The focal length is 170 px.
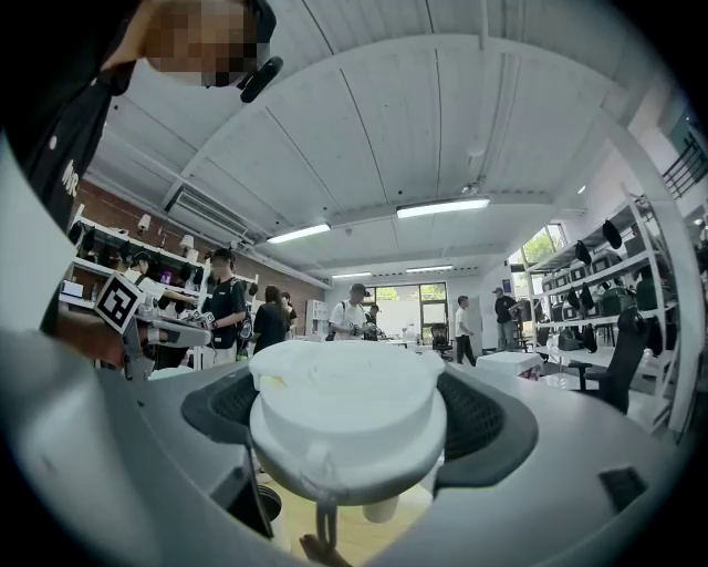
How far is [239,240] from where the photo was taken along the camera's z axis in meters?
2.894

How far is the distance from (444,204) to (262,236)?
338.0 centimetres

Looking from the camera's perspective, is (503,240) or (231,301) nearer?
(231,301)

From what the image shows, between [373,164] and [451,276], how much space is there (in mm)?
4331

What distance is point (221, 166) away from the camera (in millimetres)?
1563

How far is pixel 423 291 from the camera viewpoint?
4.996m

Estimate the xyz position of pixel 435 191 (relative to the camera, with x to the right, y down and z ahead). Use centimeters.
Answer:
(115.9, -126.1, 205.0)

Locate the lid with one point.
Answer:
(345, 416)

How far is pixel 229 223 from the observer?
8.111ft

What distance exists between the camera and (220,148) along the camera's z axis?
51.91 inches

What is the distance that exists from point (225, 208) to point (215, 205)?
0.587ft

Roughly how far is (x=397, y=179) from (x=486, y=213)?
171.7 centimetres

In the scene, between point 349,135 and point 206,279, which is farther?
point 206,279

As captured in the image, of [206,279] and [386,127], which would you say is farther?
[206,279]

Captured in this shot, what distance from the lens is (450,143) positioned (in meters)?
1.321

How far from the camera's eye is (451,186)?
192.1cm

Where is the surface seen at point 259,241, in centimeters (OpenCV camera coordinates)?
(-199.1, -83.9, 328.4)

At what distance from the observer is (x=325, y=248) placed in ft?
12.936
